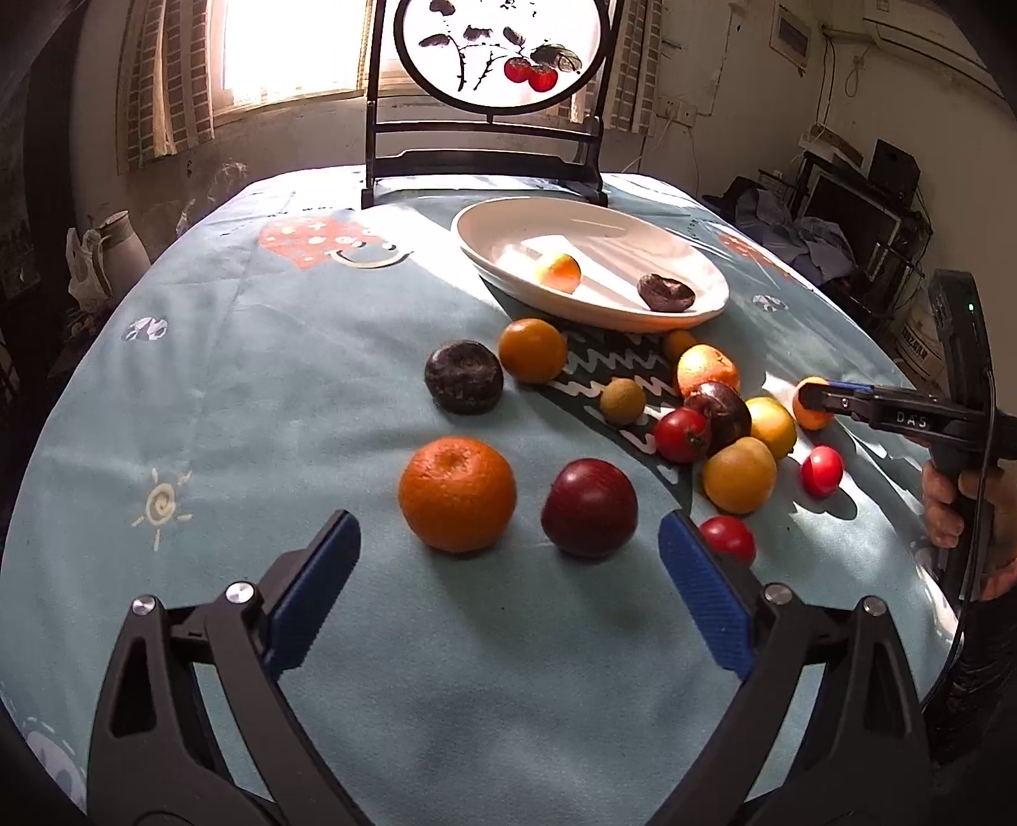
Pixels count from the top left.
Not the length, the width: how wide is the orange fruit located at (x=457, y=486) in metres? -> 0.043 m
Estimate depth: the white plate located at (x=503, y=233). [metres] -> 0.369 m
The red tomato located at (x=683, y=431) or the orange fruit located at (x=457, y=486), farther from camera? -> The red tomato
